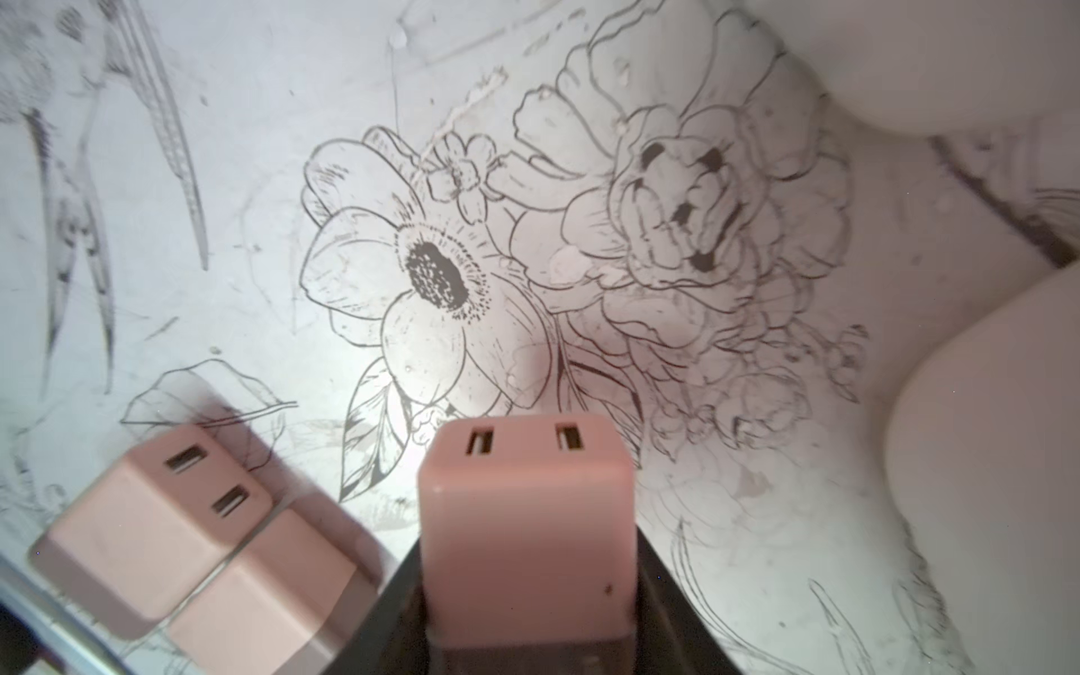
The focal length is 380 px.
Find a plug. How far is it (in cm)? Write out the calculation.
Position in the image: (174, 504)
Opposite edges: (99, 478), (201, 580)
Span in the image = √((201 − 99)² + (580 − 478)²) = 144 px
True span ≈ 3.9 cm
Depth = focal length × true span / span in the image = 380 × 3.9 / 144 = 10.3 cm
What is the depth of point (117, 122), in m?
0.114
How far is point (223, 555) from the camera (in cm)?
11.2
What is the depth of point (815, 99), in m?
0.116
